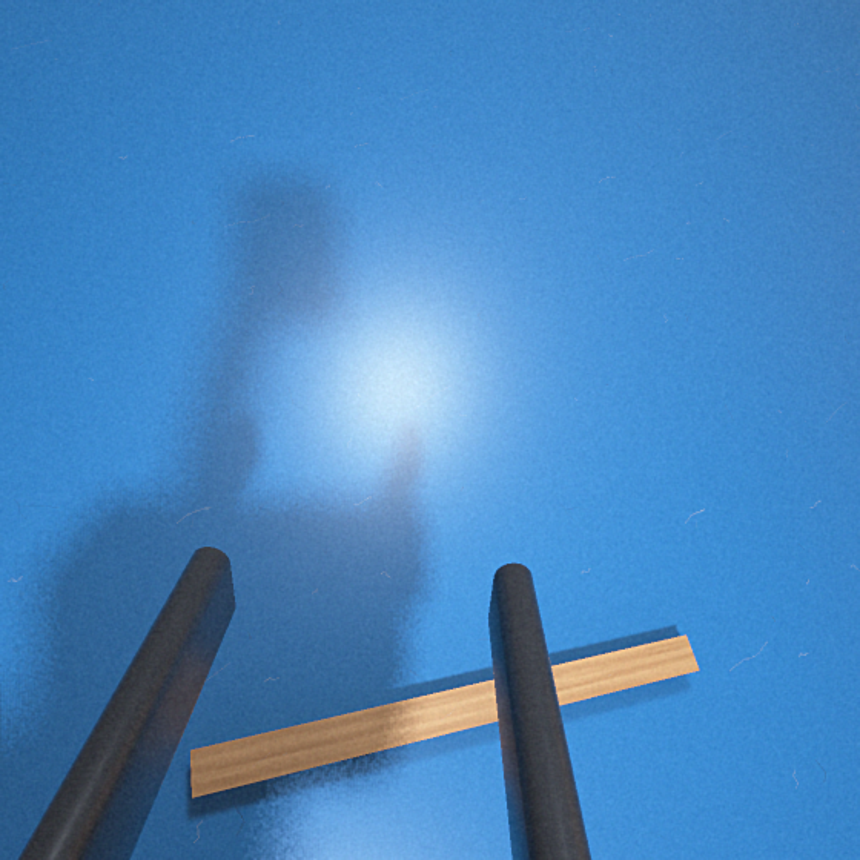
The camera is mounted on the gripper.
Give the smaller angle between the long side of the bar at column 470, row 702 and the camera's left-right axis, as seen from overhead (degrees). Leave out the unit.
12
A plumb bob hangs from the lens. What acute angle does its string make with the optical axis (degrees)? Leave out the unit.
28
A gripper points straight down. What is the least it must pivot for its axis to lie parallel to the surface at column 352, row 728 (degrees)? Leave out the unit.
90
